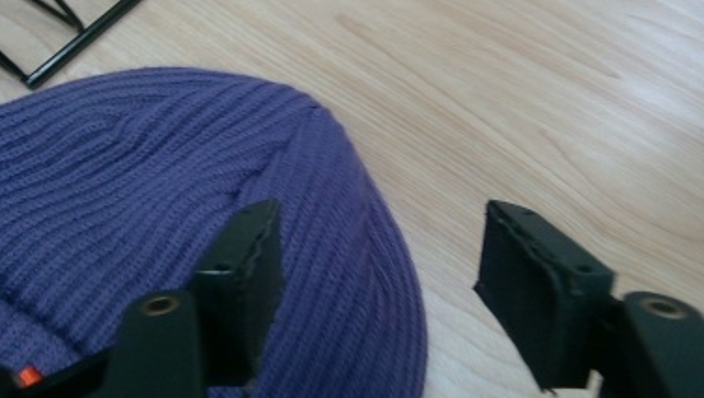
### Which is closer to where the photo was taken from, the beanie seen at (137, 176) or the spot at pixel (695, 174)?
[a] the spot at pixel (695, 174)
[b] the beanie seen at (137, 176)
b

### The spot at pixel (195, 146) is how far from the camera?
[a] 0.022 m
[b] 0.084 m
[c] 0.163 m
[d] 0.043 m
c

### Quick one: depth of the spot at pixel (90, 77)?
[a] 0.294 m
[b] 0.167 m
b

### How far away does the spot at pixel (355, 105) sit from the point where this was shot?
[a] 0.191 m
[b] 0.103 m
a

